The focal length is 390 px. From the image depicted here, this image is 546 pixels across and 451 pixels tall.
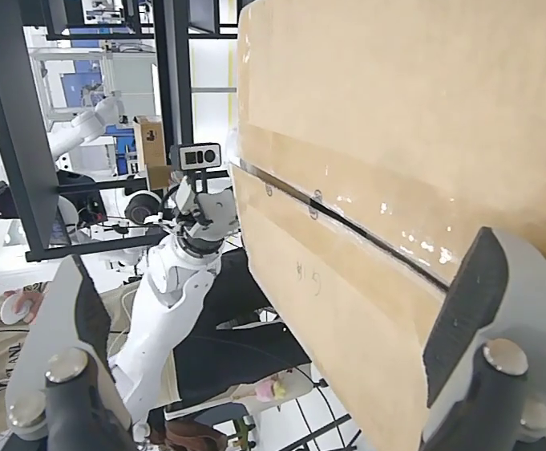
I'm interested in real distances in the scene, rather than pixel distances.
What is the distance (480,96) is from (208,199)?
41.1cm

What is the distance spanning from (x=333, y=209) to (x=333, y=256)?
0.085 ft

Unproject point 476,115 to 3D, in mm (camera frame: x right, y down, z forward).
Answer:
(56, -30, 104)

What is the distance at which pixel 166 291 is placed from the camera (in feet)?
2.009

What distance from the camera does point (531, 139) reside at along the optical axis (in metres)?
0.090

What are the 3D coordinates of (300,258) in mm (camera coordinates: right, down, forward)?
(15, 23, 243)

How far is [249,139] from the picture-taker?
0.975 feet

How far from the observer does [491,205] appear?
10.5 cm

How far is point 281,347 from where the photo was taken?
105.8 cm

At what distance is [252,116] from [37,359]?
0.228 meters

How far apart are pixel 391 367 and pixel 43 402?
13.9 cm

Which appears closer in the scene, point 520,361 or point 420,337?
point 520,361

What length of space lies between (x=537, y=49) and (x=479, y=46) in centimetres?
1.7

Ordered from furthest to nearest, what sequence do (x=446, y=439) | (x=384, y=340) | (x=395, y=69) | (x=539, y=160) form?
(x=384, y=340)
(x=395, y=69)
(x=539, y=160)
(x=446, y=439)

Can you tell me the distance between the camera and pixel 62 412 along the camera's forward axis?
0.071m

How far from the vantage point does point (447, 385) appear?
0.075 metres

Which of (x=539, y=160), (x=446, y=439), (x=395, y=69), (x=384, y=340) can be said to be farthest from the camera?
(x=384, y=340)

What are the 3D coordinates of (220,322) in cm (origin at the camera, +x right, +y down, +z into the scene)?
(-14.7, 26.5, 105.5)

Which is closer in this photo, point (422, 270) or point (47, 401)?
point (47, 401)

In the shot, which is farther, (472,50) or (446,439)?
(472,50)

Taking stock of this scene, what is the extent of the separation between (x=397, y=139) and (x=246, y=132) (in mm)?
183

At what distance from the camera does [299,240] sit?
23.7cm

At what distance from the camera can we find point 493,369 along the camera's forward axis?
0.069m
